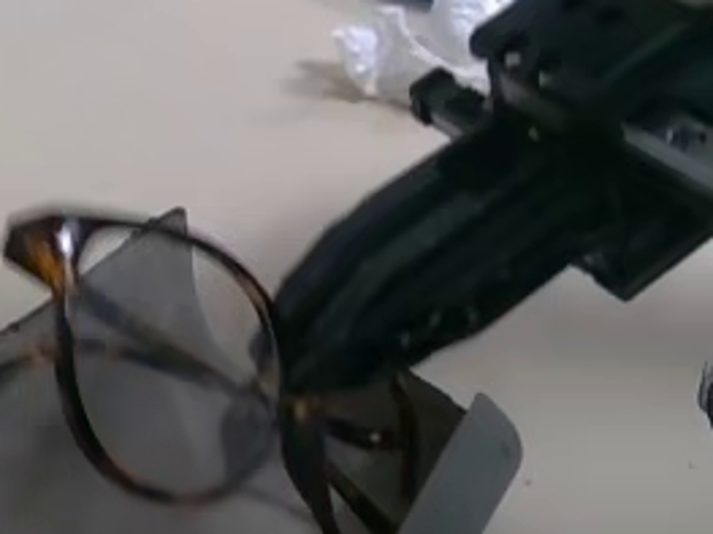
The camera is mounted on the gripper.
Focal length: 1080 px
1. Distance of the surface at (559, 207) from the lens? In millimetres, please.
Approximately 208 mm.
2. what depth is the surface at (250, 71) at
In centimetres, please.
Approximately 43.7 cm.
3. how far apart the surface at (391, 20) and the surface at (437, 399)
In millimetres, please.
Approximately 215 mm.
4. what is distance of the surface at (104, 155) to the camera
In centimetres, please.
Approximately 36.0 cm.
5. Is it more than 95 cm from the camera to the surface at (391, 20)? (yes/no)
No.
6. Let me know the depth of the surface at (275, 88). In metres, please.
Approximately 0.430 m.
